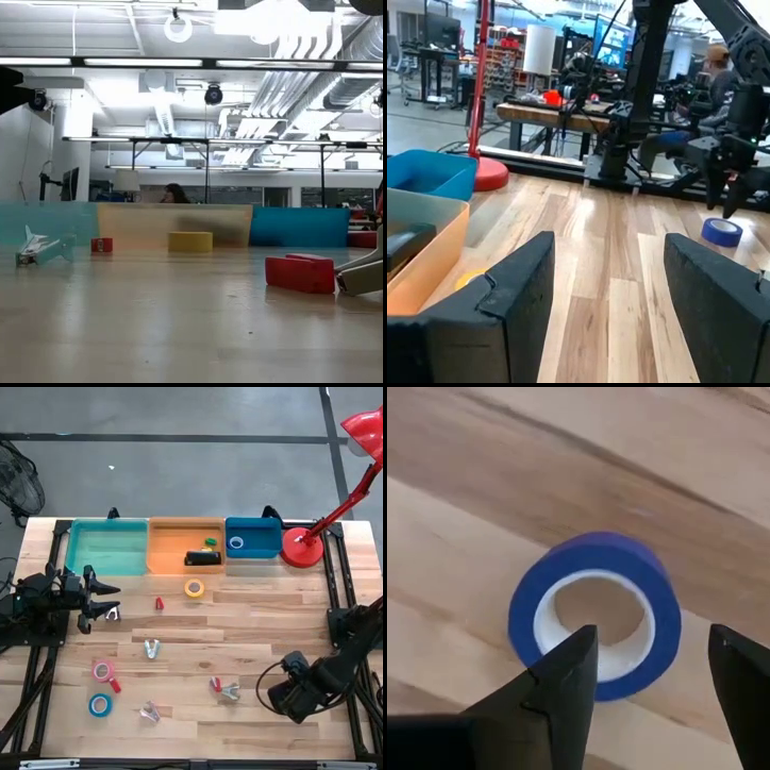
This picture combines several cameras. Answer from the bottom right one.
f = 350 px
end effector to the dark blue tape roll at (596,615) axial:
3.8 centimeters
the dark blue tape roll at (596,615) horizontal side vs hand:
Left
